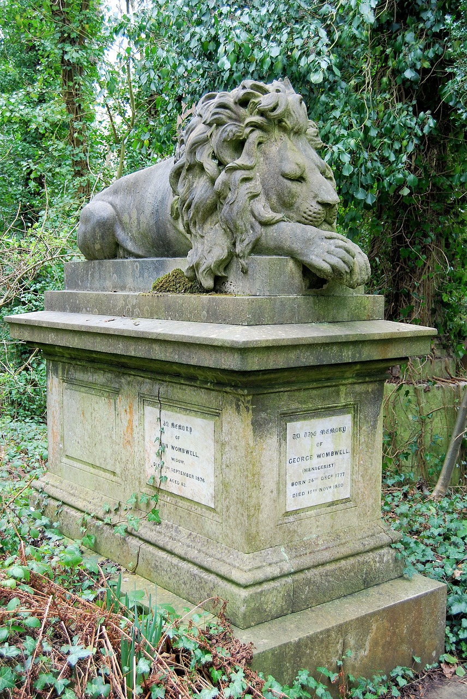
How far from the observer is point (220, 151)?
3.14 m

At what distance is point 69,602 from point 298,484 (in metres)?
1.15

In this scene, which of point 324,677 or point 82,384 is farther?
point 82,384

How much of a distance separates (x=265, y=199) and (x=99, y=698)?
2.22 m

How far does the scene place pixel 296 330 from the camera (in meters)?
2.91

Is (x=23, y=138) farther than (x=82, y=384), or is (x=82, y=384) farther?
(x=23, y=138)

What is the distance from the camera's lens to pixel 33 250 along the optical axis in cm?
824

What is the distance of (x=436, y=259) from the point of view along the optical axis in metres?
6.25

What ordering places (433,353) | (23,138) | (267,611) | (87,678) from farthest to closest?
1. (23,138)
2. (433,353)
3. (267,611)
4. (87,678)

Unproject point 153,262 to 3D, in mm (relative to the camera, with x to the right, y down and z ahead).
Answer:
(-466, -501, 3820)

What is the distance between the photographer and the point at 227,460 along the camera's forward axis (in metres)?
3.02

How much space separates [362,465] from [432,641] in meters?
0.98

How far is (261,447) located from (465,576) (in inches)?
65.8

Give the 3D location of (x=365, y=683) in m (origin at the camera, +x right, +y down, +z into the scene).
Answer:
(0.62, 1.56, 3.09)

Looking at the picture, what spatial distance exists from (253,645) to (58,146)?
9.09 metres

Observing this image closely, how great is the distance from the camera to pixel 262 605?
2.86 m

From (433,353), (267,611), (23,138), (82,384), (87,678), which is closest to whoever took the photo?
(87,678)

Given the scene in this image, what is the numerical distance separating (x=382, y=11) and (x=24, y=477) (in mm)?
4752

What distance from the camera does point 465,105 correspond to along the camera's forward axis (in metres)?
5.00

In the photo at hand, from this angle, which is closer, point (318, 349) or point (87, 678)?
point (87, 678)

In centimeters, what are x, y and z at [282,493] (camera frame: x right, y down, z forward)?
(23, 67, 306)

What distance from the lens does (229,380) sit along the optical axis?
2877 millimetres

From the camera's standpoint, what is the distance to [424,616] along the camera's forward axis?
11.1 ft
